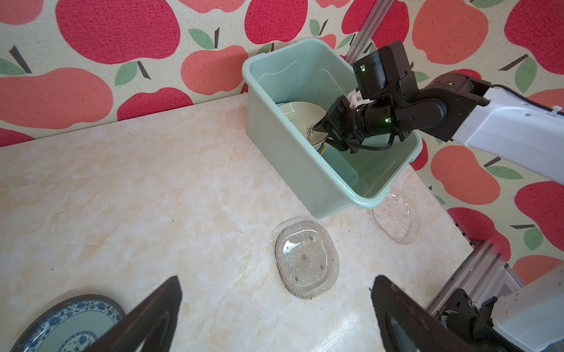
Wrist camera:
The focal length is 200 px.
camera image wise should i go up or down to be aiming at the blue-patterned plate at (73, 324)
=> Down, in its own frame.
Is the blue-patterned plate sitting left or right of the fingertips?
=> Left, judging by the image.
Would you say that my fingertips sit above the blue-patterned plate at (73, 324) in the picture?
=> Yes.
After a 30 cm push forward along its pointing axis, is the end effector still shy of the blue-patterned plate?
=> No.
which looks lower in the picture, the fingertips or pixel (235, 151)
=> The fingertips are lower in the picture.
